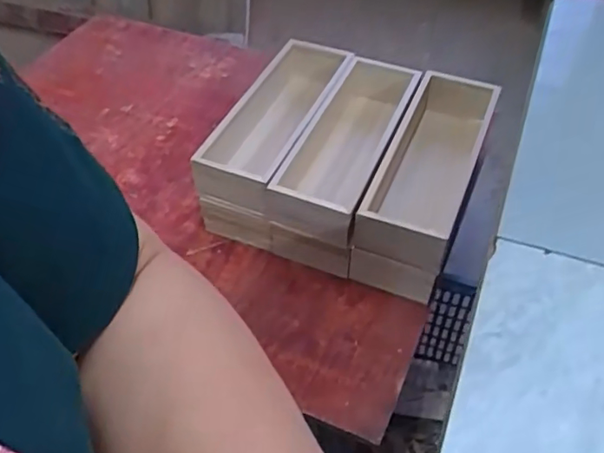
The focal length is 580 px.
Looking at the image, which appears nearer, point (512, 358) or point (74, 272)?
point (74, 272)

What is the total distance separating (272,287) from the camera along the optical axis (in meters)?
0.72

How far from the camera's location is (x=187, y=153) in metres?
0.87

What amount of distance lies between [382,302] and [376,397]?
0.12 m

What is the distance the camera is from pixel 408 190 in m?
0.71

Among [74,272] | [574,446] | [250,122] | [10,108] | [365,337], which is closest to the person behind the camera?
[10,108]

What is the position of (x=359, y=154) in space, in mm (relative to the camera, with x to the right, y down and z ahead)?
(73, -92, 733)

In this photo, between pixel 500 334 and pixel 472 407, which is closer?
pixel 472 407

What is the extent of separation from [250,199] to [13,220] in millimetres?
489

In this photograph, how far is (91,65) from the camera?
42.81 inches

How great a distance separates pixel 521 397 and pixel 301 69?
0.58m

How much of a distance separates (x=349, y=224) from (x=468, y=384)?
11.42 inches

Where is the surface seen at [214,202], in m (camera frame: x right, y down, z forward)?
(-0.110, -0.030, 0.726)

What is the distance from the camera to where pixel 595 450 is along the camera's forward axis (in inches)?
13.48

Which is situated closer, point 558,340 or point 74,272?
point 74,272

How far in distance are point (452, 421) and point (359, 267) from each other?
346 millimetres

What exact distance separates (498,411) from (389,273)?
1.090 ft

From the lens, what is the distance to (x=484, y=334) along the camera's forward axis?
398mm

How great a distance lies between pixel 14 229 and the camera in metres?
0.20

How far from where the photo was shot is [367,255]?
2.209ft

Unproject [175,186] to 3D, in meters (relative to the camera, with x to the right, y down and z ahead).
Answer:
(-0.183, -0.059, 0.838)

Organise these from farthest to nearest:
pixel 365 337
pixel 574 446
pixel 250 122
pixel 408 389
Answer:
pixel 408 389
pixel 250 122
pixel 365 337
pixel 574 446

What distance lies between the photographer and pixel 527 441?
0.35 metres
